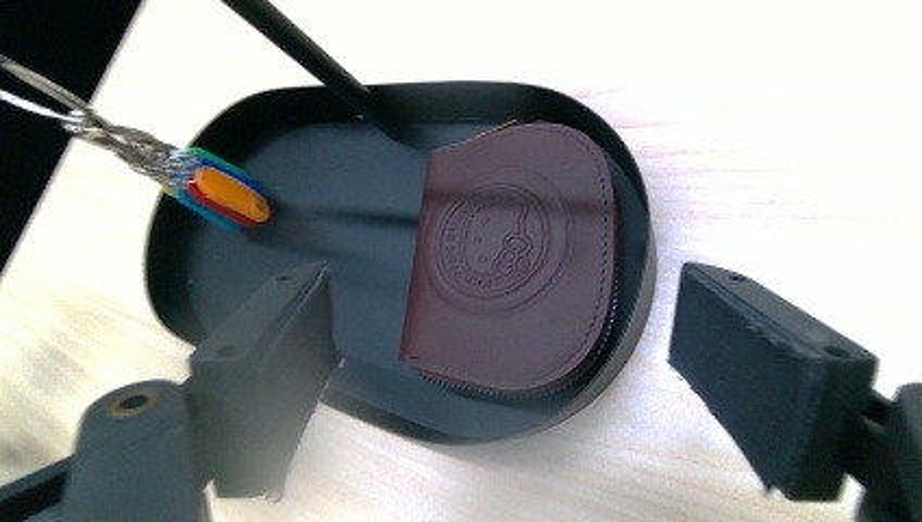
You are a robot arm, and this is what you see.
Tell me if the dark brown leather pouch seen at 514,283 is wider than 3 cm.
yes
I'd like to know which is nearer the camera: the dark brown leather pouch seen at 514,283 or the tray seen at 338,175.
the dark brown leather pouch
